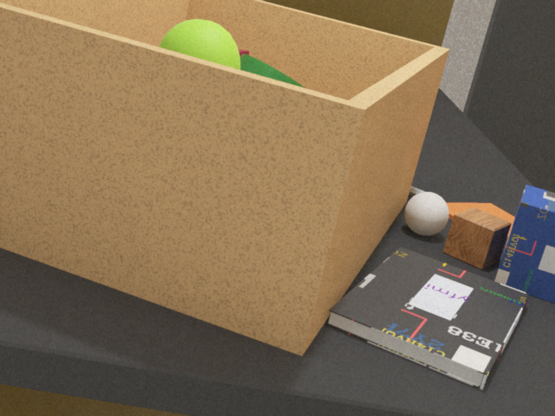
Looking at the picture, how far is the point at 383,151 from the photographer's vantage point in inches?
24.86

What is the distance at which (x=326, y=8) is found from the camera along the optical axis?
5.664 ft

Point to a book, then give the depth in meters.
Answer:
[432, 315], 0.633 meters

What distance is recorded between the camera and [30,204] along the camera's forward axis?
0.595 meters

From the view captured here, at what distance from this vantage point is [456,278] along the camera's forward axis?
71.2cm

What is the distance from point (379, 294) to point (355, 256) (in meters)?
0.036

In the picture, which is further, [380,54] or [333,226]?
[380,54]

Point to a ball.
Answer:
[427, 213]

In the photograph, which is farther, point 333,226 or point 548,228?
point 548,228

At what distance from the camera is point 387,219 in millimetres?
798

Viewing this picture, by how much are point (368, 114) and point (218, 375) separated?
184 millimetres

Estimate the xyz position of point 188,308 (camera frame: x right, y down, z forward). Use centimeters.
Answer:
(-6.1, 6.9, 57.7)

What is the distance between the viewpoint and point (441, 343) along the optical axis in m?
0.592

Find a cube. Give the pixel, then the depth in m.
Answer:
(476, 238), 0.774 m

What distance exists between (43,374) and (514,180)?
30.17 inches

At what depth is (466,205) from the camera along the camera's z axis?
94.2 cm

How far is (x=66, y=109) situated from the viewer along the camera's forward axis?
566 mm

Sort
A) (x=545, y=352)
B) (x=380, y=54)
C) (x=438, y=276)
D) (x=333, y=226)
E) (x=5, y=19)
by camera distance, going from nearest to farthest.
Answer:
(x=333, y=226)
(x=5, y=19)
(x=545, y=352)
(x=438, y=276)
(x=380, y=54)

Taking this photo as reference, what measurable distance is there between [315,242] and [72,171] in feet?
0.576

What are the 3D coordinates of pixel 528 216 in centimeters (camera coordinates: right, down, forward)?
(21.6, 0.7, 72.7)
